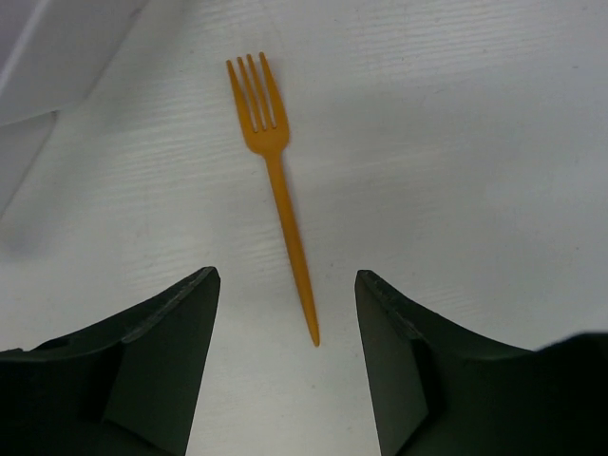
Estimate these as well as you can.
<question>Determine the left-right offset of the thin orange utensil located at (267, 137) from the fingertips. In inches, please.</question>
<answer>left 0.5 in</answer>
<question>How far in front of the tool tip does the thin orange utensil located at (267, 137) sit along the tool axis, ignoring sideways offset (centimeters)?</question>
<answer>7.4 cm</answer>
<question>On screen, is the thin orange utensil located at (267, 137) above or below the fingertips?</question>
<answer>above</answer>
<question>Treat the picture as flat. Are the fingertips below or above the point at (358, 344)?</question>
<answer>above</answer>
